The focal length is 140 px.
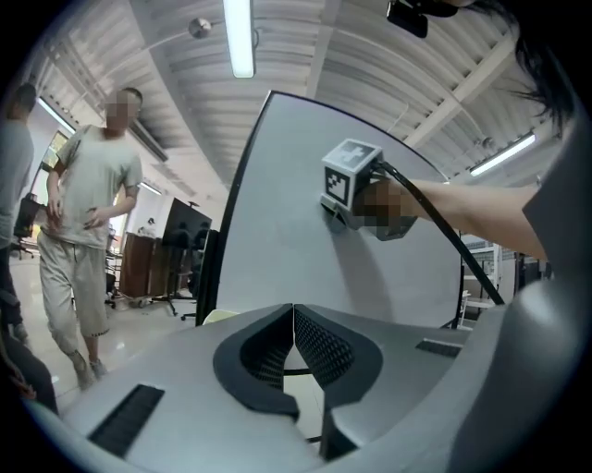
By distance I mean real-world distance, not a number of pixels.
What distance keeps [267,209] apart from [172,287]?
9.091ft

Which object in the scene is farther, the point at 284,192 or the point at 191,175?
the point at 191,175

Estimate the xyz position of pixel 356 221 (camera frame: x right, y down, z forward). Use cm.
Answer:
(10.3, -2.3, 22.5)

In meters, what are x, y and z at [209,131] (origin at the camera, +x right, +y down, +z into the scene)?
(-1.380, -1.656, 1.719)

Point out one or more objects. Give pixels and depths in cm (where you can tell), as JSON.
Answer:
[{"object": "black cable", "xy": [451, 237]}, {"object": "whiteboard", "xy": [277, 240], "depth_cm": 30.7}, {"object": "strip light", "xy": [240, 37]}, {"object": "person", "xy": [83, 212]}]

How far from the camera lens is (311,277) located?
31.0cm

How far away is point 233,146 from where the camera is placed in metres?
2.081

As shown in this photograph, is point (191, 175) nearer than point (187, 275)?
No

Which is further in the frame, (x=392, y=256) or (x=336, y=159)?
(x=392, y=256)

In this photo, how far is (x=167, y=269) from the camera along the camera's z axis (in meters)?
1.783

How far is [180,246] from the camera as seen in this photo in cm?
180.1

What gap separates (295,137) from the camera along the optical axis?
0.368 metres

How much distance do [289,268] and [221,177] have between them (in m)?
3.381

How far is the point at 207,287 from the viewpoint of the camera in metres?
0.250

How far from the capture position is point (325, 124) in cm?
40.6

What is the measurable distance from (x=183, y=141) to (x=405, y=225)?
3.223m

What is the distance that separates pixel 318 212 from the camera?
34.3 cm

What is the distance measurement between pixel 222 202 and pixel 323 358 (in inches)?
165.72
